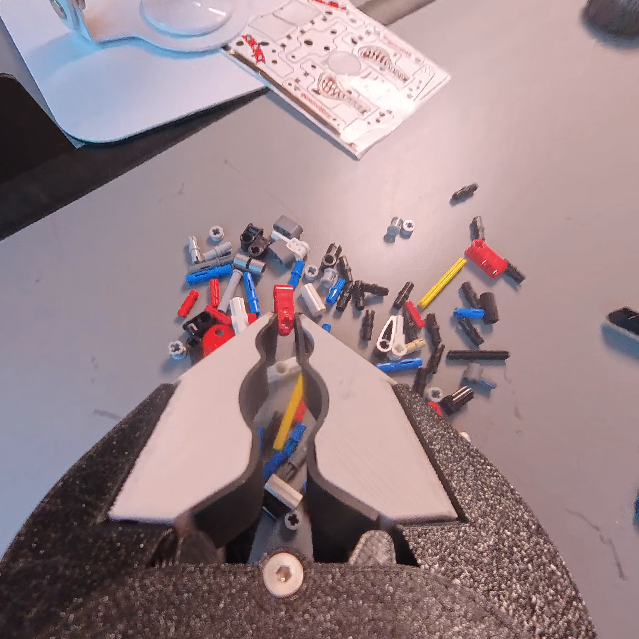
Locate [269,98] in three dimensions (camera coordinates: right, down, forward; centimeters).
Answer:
(-3.5, -14.4, 24.6)

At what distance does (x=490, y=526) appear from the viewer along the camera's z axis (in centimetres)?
6.2

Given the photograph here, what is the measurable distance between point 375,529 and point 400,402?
35 mm

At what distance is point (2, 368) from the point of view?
15.1cm

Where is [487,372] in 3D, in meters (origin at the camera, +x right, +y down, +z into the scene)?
(0.085, 0.029, 0.183)

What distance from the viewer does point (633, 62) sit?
30.4 centimetres

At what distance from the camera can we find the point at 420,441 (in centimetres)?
7.9

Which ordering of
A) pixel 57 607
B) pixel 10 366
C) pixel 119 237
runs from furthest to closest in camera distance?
pixel 119 237
pixel 10 366
pixel 57 607

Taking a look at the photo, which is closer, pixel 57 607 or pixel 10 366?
pixel 57 607

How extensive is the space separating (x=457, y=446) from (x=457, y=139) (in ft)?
0.758

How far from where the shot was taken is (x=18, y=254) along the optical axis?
0.176 m

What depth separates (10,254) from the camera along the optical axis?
0.576 ft

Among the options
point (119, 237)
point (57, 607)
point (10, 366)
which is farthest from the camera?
point (119, 237)

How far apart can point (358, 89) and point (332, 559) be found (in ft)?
0.917

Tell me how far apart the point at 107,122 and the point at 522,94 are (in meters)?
0.279

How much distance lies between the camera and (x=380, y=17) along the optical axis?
29.5 centimetres

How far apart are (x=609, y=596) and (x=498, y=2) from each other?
0.405 metres

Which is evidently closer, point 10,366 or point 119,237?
point 10,366

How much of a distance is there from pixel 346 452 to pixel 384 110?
9.63 inches

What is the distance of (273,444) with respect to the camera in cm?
15.2

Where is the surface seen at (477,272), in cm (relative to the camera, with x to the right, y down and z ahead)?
(8.8, -2.4, 20.8)

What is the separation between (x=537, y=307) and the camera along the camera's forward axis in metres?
0.203

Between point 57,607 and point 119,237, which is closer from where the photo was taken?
point 57,607
